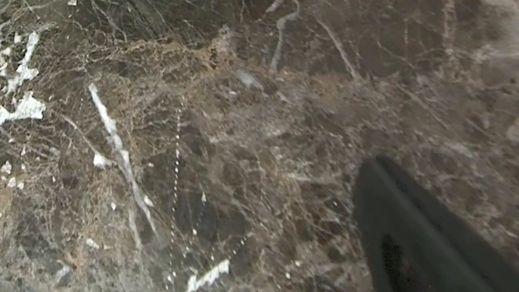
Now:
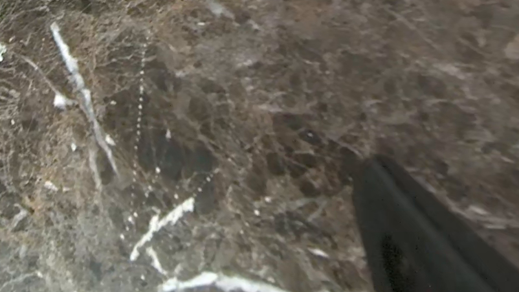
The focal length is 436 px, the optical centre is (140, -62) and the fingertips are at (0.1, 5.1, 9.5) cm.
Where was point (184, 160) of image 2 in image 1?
[219, 223]
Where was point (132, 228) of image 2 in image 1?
[172, 287]
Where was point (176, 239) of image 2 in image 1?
out of view
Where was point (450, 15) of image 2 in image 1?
[458, 98]
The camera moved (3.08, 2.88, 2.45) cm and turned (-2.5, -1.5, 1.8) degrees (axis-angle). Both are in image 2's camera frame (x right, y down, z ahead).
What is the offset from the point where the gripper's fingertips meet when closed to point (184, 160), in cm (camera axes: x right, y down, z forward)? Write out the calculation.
Same point in image 1: (219, 223)
Lens distortion: small
With the camera's turn undone = (219, 223) rotated by (2.5, 1.5, -1.8) degrees = (237, 195)
Shift in x = 237 - 184 = 53 px
Pixels from centre = 237 - 140 = 97 px
Depth = (focal length · move right - pixels from centre · move ahead) / shift = (436 · 3.08 - 97 · 2.45) / 53 = (1342.88 - 237.65) / 53 = 1105.23 / 53 = 20.9 cm
Right of the camera ≈ 2.1 cm
Down from the camera ≈ 9.9 cm
Offset = (right, down, depth) - fingertips = (2.1, 9.9, 20.9) - (0.1, 5.1, 9.5) = (2.0, 4.8, 11.4) cm
Between the fingers? no
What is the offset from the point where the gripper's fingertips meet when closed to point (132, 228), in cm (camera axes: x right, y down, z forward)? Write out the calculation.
Same point in image 1: (172, 287)
Lens distortion: small
With the camera's turn undone = (172, 287) rotated by (2.5, 1.5, -1.8) degrees = (193, 256)
Shift in x = 193 - 132 = 61 px
Pixels from centre = 193 - 140 = 53 px
Depth = (focal length · move right - pixels from centre · move ahead) / shift = (436 · 3.08 - 53 · 2.45) / 61 = (1342.88 - 129.85) / 61 = 1213.03 / 61 = 19.9 cm
Right of the camera ≈ -0.3 cm
Down from the camera ≈ 12.4 cm
Offset = (right, down, depth) - fingertips = (-0.3, 12.4, 19.9) - (0.1, 5.1, 9.5) = (-0.4, 7.3, 10.4) cm
Between the fingers? no
